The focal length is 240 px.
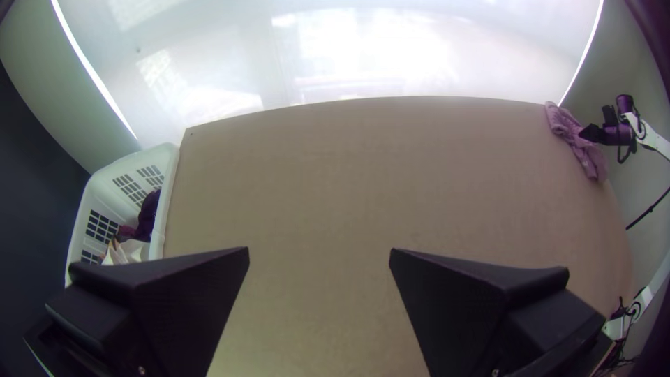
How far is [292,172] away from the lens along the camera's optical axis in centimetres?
40.4

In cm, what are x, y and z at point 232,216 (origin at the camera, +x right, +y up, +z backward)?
(-14.0, -3.8, -37.3)

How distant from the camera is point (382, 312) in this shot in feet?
0.923

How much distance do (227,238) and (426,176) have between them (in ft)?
1.113

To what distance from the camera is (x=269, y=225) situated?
0.360m

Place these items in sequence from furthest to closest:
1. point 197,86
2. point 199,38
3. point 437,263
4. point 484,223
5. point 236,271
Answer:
point 197,86, point 199,38, point 484,223, point 236,271, point 437,263

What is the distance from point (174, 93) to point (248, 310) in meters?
0.685

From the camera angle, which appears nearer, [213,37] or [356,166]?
[356,166]

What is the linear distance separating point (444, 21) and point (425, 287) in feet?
2.426

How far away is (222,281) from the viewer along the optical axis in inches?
3.17

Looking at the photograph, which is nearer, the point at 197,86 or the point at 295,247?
the point at 295,247

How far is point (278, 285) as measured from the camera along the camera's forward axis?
313 millimetres

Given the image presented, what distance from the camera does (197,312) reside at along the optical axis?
0.207 feet

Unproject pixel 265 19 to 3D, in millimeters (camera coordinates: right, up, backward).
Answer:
(-135, 444, -490)

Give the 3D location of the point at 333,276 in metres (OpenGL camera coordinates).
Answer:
(0.020, -0.112, -0.313)

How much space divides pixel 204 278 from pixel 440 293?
0.254 ft

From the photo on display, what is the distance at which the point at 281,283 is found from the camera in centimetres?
31.4

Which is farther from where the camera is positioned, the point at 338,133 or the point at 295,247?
the point at 338,133

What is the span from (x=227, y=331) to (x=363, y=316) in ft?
0.620

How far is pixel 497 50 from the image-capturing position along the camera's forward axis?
1.740ft

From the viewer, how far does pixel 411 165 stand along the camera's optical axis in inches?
15.34

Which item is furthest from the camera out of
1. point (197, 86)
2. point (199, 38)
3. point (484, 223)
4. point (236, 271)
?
point (197, 86)

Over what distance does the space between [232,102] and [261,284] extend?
602mm
